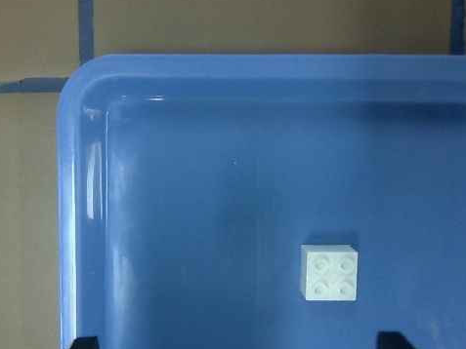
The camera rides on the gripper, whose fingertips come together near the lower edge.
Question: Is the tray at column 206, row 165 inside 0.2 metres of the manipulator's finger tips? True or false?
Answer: true

